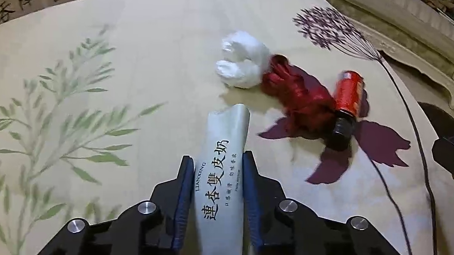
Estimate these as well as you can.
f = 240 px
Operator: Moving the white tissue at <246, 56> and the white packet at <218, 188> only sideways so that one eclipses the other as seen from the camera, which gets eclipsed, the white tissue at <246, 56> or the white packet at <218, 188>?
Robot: the white tissue
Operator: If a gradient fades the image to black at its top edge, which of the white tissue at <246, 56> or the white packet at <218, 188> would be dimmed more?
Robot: the white tissue
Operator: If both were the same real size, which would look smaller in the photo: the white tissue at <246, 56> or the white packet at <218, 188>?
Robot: the white tissue
